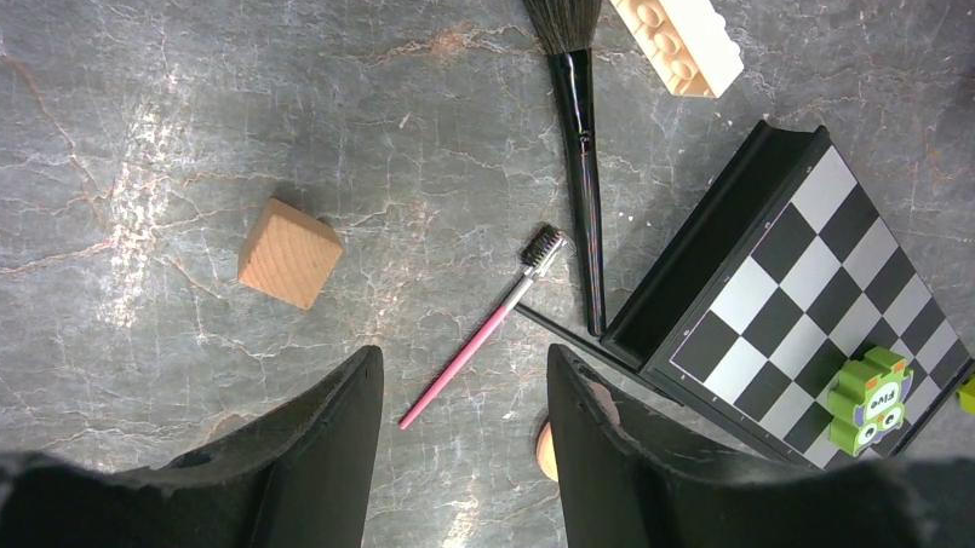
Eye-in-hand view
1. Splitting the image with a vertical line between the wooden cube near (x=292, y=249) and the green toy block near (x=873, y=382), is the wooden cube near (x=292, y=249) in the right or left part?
left
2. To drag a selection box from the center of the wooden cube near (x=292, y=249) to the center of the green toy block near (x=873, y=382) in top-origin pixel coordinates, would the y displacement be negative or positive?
positive
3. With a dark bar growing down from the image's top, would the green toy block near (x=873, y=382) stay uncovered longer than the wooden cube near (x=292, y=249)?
yes
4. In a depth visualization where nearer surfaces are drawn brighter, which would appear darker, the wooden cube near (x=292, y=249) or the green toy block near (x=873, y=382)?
the green toy block
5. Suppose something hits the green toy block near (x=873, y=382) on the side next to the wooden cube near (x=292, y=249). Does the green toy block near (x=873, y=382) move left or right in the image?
right
